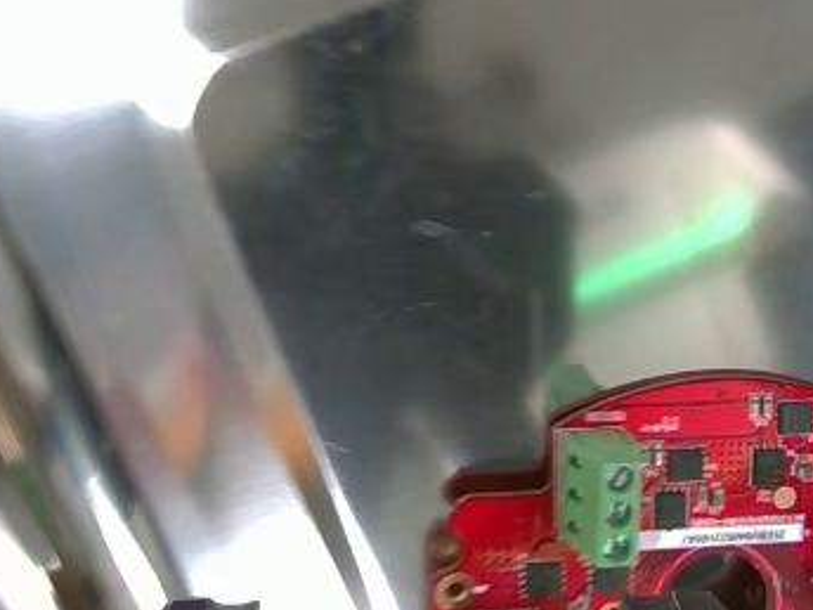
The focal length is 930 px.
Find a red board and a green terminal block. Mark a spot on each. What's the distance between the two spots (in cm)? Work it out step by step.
Red board: at (776, 561), depth ≈ 14.8 cm
Green terminal block: at (599, 483), depth ≈ 13.1 cm
Difference across the image ≈ 3.6 cm
Depth difference = 14.8 − 13.1 = 1.7 cm
Total distance = √(difference across the image² + depth difference²) = √(3.6² + 1.7²) = 4.0 cm
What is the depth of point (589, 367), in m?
0.145
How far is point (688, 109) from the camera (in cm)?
13.7
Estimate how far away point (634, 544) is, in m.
0.132
